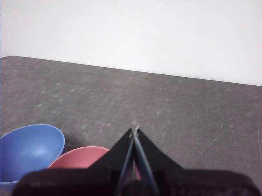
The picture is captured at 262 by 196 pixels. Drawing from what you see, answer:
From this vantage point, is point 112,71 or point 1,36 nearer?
point 112,71

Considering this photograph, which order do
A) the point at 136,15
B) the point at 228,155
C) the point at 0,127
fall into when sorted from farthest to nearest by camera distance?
the point at 136,15, the point at 0,127, the point at 228,155

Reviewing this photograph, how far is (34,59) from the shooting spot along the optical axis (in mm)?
909

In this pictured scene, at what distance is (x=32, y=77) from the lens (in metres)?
0.758

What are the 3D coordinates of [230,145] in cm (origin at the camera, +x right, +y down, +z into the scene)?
(24.5, 12.3, 47.4)

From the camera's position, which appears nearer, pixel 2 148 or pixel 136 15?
pixel 2 148

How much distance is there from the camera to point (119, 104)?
614mm

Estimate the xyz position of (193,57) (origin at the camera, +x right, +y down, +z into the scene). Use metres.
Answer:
(0.239, -0.161, 0.748)

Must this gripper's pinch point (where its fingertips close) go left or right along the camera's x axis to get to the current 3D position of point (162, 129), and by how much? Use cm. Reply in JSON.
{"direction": "right", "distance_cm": 7.9}

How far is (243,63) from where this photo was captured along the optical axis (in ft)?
2.341

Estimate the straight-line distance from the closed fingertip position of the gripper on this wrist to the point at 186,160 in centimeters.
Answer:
34.8

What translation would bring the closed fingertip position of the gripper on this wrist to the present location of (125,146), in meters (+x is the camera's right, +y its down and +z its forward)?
(-0.005, 0.001, -0.033)

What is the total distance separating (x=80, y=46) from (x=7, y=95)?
14.02 inches

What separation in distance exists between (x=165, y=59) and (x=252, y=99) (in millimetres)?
355

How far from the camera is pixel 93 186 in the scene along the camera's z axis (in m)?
0.053

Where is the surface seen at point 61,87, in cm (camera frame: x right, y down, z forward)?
(-27.6, -3.9, 70.0)

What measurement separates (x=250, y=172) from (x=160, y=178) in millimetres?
449

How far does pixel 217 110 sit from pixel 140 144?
55.7 centimetres

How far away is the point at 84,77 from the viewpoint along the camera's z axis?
771 mm

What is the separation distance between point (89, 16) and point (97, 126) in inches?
18.97

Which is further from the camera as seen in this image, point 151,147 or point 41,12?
point 41,12

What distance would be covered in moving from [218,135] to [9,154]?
0.507 meters

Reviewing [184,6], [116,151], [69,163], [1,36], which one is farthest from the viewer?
[1,36]

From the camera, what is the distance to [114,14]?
0.735 meters

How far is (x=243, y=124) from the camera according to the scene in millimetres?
540

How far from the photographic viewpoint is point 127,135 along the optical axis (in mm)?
115

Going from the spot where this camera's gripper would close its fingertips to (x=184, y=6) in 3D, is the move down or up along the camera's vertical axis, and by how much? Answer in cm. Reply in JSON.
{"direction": "up", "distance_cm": 35.0}
